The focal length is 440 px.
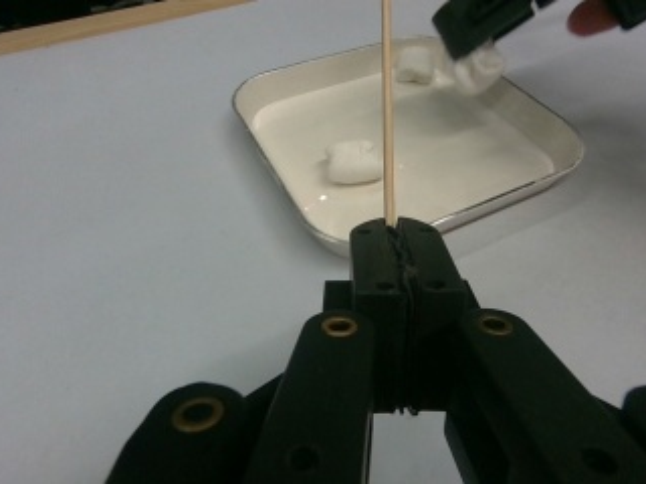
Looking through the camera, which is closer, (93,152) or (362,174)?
(362,174)

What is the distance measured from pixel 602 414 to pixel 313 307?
0.441 feet

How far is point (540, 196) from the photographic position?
0.214 metres

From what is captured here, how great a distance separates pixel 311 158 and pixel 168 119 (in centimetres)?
9.8

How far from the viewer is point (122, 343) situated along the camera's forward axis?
6.84 inches

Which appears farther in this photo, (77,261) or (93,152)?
(93,152)

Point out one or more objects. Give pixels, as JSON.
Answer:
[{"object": "thin wooden skewer", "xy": [388, 99]}]

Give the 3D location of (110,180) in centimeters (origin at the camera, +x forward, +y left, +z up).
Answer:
(23.6, 11.2, 3.3)

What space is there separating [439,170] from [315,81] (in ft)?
0.337

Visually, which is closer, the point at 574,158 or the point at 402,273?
the point at 402,273

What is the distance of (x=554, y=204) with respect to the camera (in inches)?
8.24

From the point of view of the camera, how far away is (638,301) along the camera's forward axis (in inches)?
6.80

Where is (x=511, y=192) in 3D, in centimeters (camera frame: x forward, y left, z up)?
(19.1, -8.5, 2.2)

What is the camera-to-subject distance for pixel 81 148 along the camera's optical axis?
0.254 metres

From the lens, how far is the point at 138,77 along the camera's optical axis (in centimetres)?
30.2

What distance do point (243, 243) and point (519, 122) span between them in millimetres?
168

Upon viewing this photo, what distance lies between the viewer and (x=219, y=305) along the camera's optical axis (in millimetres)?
182

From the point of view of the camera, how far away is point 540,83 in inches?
10.96
